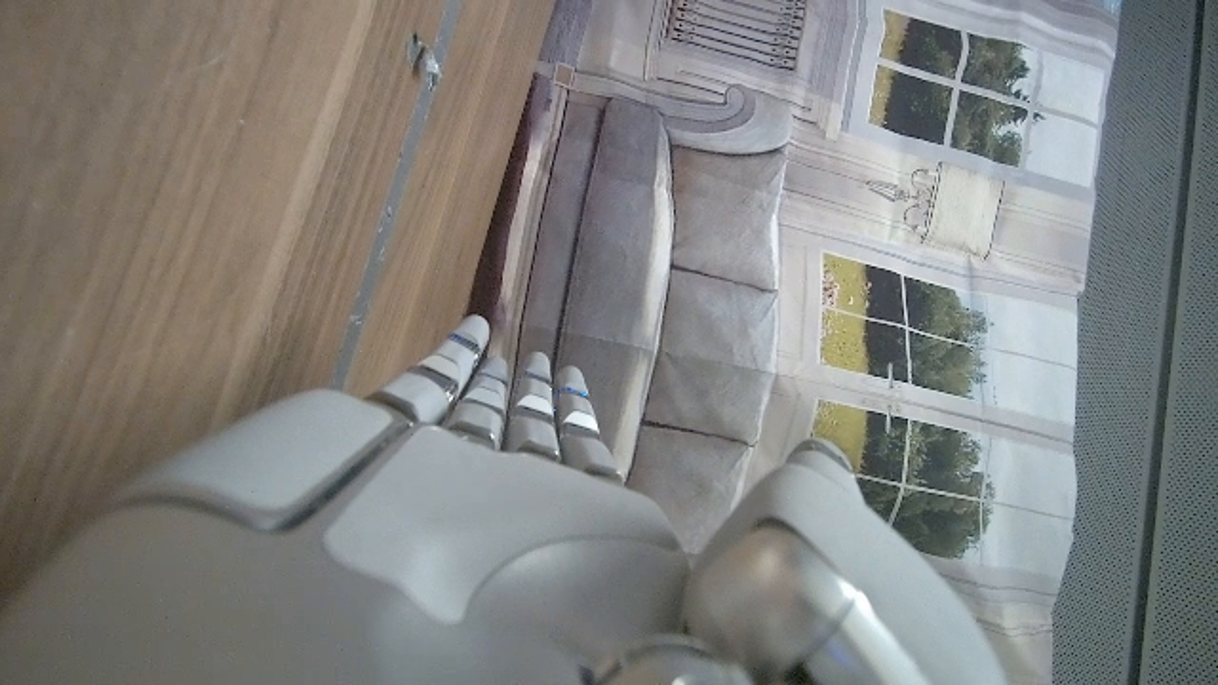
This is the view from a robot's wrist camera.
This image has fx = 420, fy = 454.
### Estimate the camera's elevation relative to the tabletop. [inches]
about 4.6 inches

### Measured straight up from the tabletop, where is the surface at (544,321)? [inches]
about 3.9 inches

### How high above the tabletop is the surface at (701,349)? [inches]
about 11.6 inches

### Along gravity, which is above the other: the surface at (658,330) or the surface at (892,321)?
the surface at (892,321)

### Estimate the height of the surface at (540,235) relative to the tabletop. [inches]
about 2.6 inches

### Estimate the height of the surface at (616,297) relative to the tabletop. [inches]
about 6.9 inches

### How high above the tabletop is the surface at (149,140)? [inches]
about 0.0 inches

